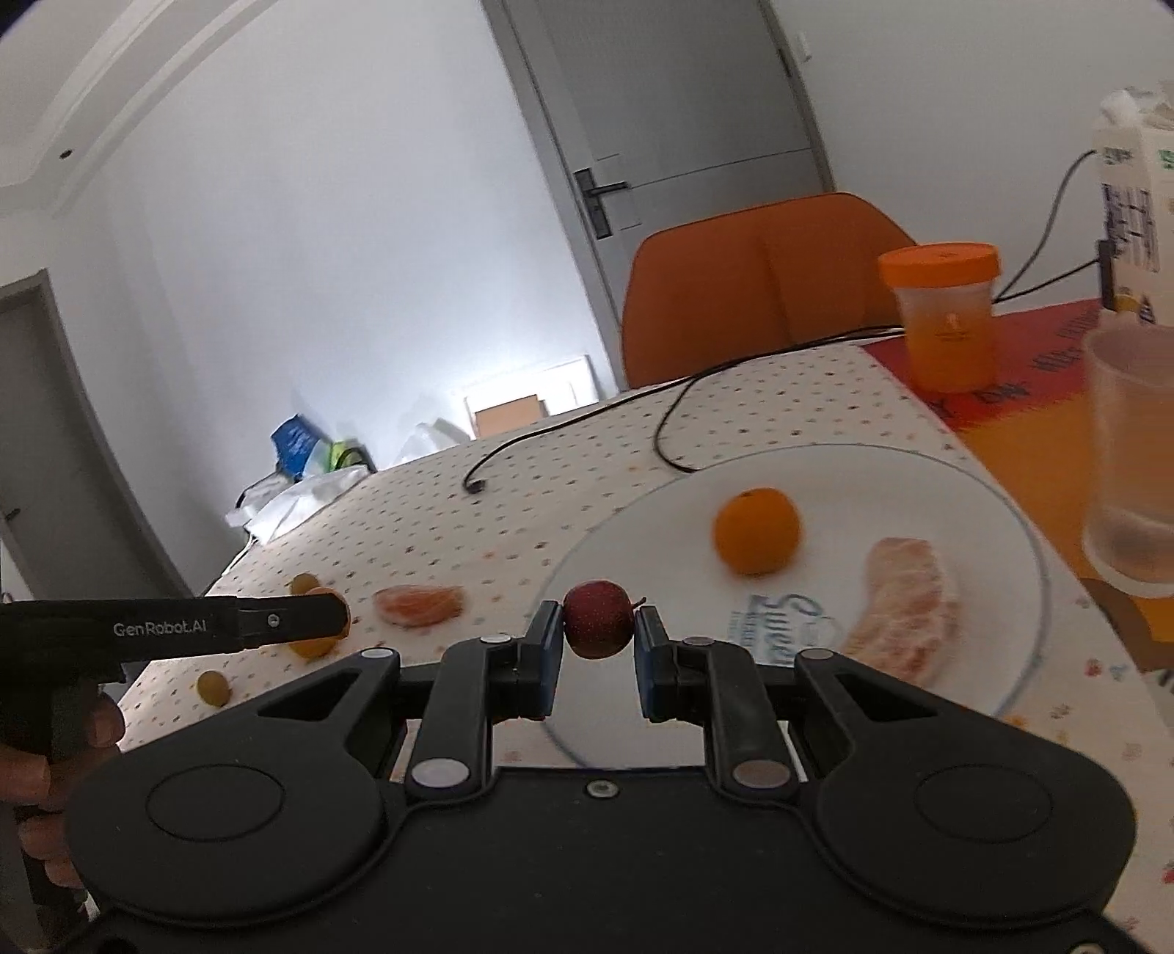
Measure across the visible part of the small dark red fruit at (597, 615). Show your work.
Real span ≈ 1.9 cm
Edge pixels: (597, 580), (597, 659)
Span in pixels = 659 − 580 = 79 px
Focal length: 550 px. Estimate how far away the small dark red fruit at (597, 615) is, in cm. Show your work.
Depth = focal length × real span / span in pixels = 550 × 1.9 / 79 = 13.2 cm
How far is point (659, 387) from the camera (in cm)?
57.8
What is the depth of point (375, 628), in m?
0.34
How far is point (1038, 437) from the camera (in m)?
0.28
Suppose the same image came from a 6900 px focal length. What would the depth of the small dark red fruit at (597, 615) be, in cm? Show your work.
Depth = focal length × real span / span in pixels = 6900 × 1.9 / 79 = 165.9 cm
